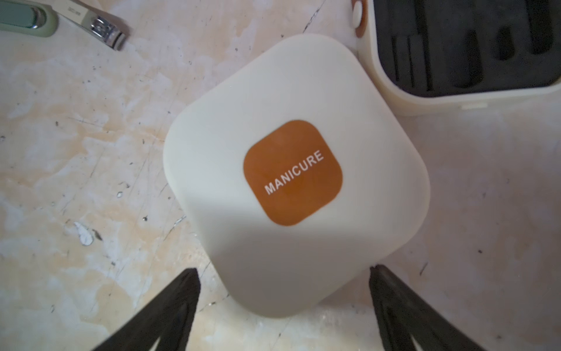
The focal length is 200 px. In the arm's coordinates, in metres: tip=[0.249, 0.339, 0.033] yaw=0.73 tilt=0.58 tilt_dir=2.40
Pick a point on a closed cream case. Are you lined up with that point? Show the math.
Closed cream case: at (296, 173)
Going straight down, the gripper lands at: (284, 268)
Error right in the picture ≈ 0.006 m
Error up in the picture ≈ 0.051 m
Picture right, in the arm's axes = (cos(yaw), sin(yaw)) = (cos(0.73), sin(0.73)) = (0.745, 0.667)
Picture up, in the arm's axes = (-sin(yaw), cos(yaw)) = (-0.667, 0.745)
Move = error right · picture right + error up · picture up = 0.006 · (0.745, 0.667) + 0.051 · (-0.667, 0.745) = (-0.030, 0.042) m
Target = tip + move = (0.249, 0.339) + (-0.030, 0.042) = (0.219, 0.381) m
Length of the move = √((-0.030)² + 0.042²) = 0.052 m
Lined up (within 0.02 m)? 0.052 ≥ 0.02, so no
